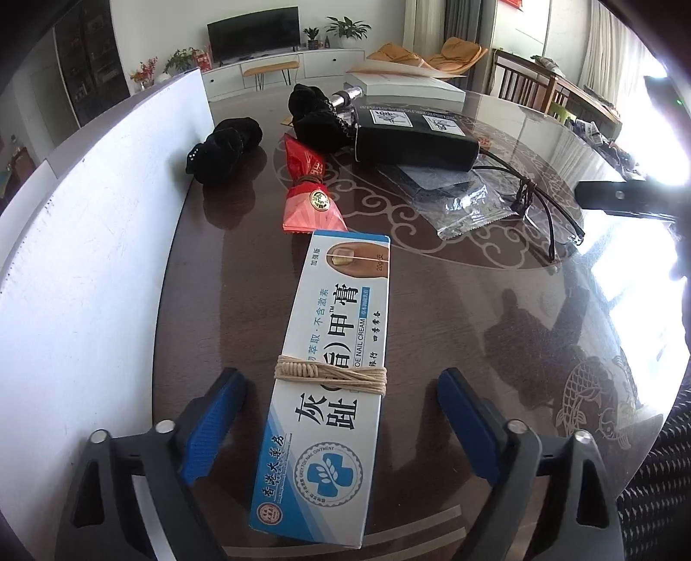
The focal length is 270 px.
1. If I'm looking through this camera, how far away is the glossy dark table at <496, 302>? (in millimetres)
Roughly 141 mm from the viewpoint.
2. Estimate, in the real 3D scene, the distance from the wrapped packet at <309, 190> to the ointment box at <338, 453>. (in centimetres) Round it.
That's roughly 14 cm.
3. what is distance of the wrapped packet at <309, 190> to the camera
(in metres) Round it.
Maybe 0.15 m.
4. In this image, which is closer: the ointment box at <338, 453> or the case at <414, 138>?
The ointment box is nearer.
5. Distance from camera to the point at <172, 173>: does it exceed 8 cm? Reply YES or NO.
YES
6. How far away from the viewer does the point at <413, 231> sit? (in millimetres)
Estimated at 170 mm.
